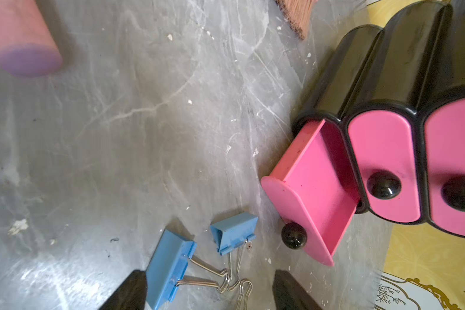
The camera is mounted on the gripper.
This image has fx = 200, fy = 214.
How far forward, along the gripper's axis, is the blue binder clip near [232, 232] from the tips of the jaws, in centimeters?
Roughly 8.6 cm
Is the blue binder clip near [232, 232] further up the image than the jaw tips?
Yes
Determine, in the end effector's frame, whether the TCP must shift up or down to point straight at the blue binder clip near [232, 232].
Down
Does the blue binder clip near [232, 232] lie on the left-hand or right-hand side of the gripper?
Right
